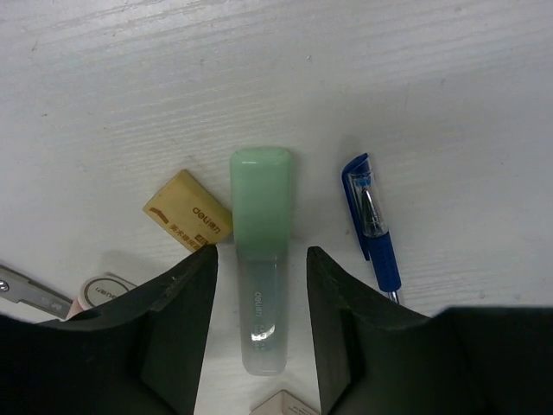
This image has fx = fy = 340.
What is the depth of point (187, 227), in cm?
14.1
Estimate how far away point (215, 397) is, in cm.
19.6
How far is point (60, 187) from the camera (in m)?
0.15
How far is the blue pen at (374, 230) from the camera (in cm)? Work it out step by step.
Physical span ~ 1.3 cm
Edge pixels: (356, 235), (386, 227)
Span in the image = sqrt((386 - 356)**2 + (235 - 227)**2) = 31 px
Depth = focal length * physical span / span in the image = 340 * 1.3 / 31 = 14.3 cm
